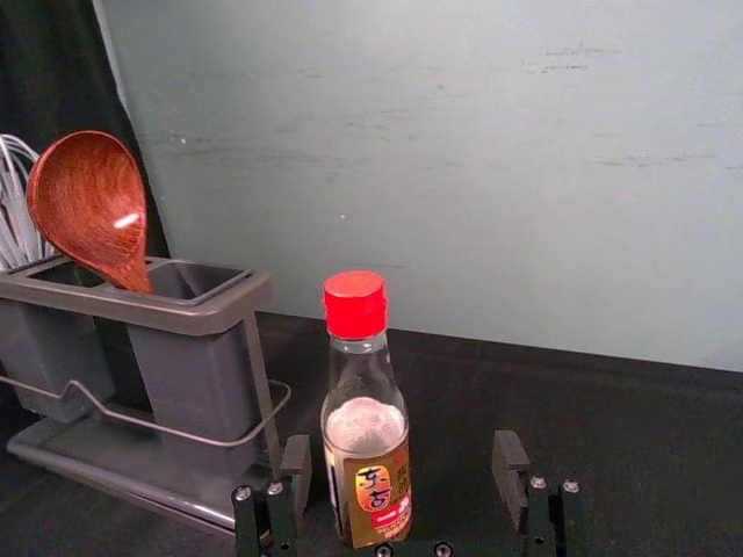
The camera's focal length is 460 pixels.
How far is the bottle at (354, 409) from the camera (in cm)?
24.4
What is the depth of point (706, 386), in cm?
39.7
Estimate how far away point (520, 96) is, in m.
0.665
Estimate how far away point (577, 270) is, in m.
0.737
